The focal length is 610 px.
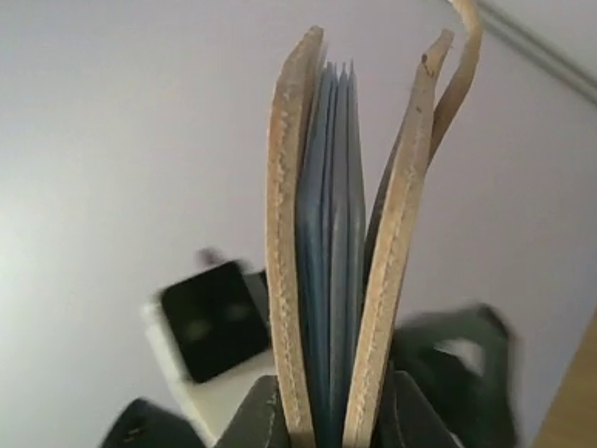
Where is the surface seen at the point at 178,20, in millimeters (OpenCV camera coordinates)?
(-163, -276, 817)

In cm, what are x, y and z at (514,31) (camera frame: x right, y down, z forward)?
(32.1, -28.5, 86.8)

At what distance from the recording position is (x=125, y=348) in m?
0.757

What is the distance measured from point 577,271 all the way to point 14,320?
0.748 meters

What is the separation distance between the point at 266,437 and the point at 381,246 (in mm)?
26

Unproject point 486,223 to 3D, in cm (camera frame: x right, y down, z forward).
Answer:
(26.6, -0.1, 83.9)

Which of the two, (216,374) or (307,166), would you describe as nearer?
(307,166)

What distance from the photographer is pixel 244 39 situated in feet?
2.712

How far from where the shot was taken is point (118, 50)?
801mm

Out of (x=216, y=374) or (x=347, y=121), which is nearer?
(x=347, y=121)

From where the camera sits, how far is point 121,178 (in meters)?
0.781

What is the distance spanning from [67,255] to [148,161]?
154mm

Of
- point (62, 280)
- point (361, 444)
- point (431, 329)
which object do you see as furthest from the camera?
point (62, 280)

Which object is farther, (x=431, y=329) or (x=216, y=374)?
(x=216, y=374)

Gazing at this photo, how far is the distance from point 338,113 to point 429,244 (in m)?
0.759

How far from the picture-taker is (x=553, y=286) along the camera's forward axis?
83.7 centimetres

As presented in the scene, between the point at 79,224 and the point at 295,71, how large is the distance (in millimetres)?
735

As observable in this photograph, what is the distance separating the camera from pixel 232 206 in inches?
31.30

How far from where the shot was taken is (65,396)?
743 millimetres

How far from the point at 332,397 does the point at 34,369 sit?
75.2 centimetres

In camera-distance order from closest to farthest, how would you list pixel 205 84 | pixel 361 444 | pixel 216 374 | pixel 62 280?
pixel 361 444 → pixel 216 374 → pixel 62 280 → pixel 205 84

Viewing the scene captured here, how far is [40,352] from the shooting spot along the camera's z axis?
2.441 ft

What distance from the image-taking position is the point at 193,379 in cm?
23.9
